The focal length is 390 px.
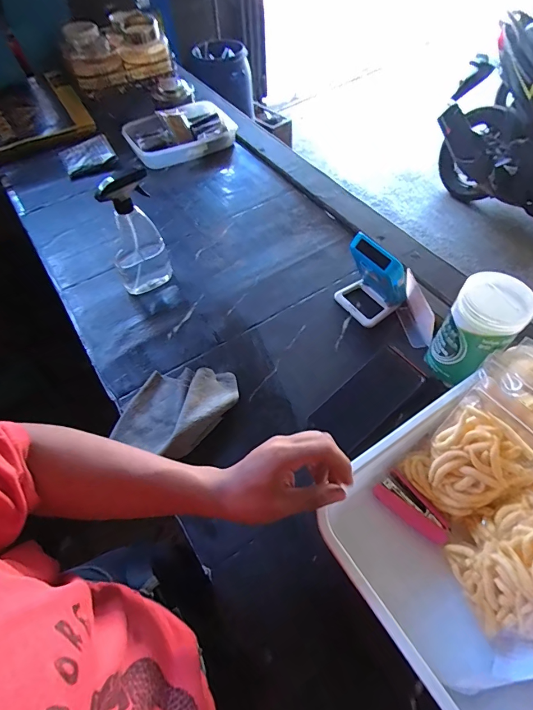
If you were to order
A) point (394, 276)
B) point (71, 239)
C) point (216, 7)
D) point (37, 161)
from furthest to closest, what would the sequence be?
point (216, 7), point (37, 161), point (71, 239), point (394, 276)

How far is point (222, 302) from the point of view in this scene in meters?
0.730

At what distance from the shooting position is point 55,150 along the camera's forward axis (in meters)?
1.032

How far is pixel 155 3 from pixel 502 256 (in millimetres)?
2128

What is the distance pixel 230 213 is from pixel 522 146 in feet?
5.998

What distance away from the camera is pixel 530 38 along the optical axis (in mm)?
1814

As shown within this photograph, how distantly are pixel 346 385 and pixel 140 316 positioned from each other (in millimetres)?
398

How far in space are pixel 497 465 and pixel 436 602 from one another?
0.178 metres

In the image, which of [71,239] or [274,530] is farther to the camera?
[71,239]

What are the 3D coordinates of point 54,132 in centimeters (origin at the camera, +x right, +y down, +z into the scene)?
(-57.9, -60.7, 105.6)

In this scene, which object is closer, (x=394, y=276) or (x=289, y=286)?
(x=394, y=276)

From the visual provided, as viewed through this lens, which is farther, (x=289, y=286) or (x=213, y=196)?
(x=213, y=196)

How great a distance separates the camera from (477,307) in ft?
1.663

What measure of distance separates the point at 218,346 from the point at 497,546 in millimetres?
478

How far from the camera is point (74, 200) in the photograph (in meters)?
0.923

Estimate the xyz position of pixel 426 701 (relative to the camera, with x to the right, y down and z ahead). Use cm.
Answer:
(16.9, 36.7, 40.9)

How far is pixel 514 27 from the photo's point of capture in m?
1.835

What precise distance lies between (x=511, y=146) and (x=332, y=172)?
1.037 m

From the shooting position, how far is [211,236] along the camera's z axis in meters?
0.843

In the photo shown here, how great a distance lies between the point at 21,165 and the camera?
1.028 meters

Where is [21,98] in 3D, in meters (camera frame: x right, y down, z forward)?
(-0.677, -0.706, 1.067)

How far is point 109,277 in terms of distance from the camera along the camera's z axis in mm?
789

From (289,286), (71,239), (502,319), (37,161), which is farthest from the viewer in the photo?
(37,161)
